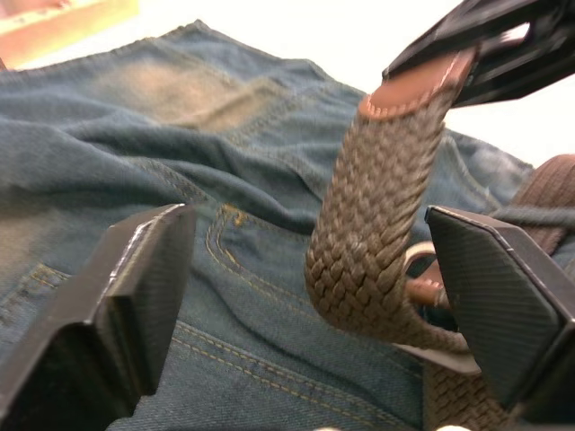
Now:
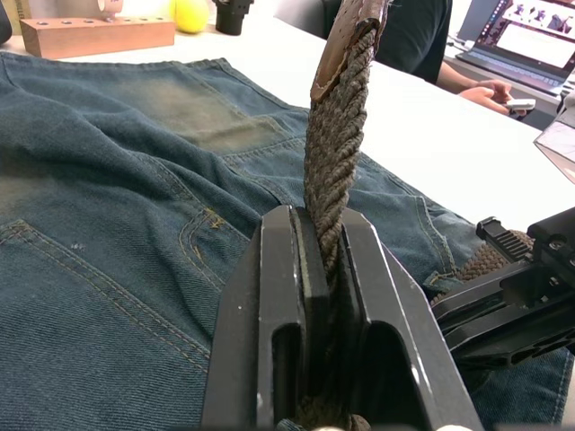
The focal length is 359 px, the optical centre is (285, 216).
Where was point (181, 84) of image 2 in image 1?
[161, 62]
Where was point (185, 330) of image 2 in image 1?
[240, 345]
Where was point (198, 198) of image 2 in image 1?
[213, 197]
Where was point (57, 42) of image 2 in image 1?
[17, 46]
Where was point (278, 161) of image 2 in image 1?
[286, 127]
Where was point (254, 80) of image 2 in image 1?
[236, 36]
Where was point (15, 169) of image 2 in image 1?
[18, 209]
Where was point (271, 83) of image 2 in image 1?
[255, 34]
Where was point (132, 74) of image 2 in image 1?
[107, 64]
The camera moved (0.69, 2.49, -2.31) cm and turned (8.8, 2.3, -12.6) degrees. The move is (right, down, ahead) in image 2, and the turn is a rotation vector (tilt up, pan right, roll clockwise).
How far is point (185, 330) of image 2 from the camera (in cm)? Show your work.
Match in image 1: (240, 345)
Lens distortion: small
With the camera's turn undone = (240, 345) rotated by (-8.8, -2.3, 12.6) degrees = (186, 396)
Shift in y = 396 - 330 = 66 px
Pixels from centre = 396 - 216 = 180 px
Depth = (focal length * move down - pixels from centre * move ahead) / shift = (359 * 2.49 - 180 * (-2.31)) / 66 = (893.91 - (-415.8)) / 66 = 1309.71 / 66 = 19.8 cm
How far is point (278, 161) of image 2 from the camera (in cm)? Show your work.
Match in image 1: (286, 127)
Lens distortion: small
With the camera's turn undone = (286, 127) rotated by (-8.8, -2.3, 12.6) degrees = (285, 184)
Shift in y = 184 - 161 = 23 px
Pixels from centre = 184 - 216 = -32 px
Depth = (focal length * move down - pixels from centre * move ahead) / shift = (359 * 2.49 - (-32) * (-2.31)) / 23 = (893.91 - 73.92) / 23 = 819.99 / 23 = 35.7 cm
